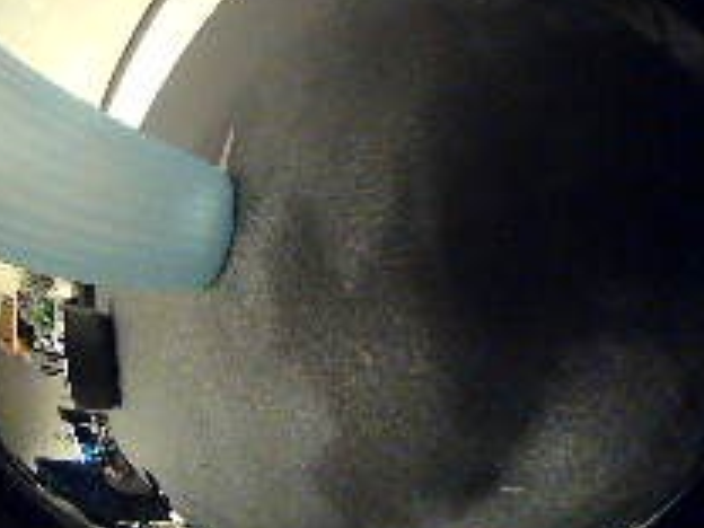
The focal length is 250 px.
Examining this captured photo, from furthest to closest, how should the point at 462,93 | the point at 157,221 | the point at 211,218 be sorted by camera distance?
1. the point at 211,218
2. the point at 157,221
3. the point at 462,93

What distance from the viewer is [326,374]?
84mm

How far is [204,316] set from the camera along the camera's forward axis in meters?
0.13

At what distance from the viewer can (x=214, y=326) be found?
0.12 meters

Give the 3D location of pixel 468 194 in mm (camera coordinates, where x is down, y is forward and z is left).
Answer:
(-15, 60, -29)

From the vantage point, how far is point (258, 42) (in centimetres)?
13.8

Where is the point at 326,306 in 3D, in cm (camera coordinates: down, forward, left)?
(1.4, 8.5, 0.8)

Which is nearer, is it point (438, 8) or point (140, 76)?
point (438, 8)

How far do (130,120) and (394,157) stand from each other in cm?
93.5

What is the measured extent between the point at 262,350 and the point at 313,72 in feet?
0.40

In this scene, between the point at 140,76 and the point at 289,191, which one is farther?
the point at 140,76

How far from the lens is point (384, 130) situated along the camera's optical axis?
0.07 metres

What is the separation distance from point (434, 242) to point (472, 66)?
0.173 ft

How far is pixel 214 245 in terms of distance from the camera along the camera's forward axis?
10.6 cm

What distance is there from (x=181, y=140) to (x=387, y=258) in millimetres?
254

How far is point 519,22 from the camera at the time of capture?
4.4 cm

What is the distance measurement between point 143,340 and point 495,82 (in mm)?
305

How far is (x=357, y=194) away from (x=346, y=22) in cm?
9.0

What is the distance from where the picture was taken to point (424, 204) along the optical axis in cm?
6.7

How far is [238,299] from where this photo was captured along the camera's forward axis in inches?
4.45

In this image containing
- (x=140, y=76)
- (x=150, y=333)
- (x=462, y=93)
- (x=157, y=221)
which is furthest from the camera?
(x=140, y=76)

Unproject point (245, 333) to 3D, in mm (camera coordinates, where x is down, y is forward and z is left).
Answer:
(32, 109, 44)

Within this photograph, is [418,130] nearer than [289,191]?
Yes
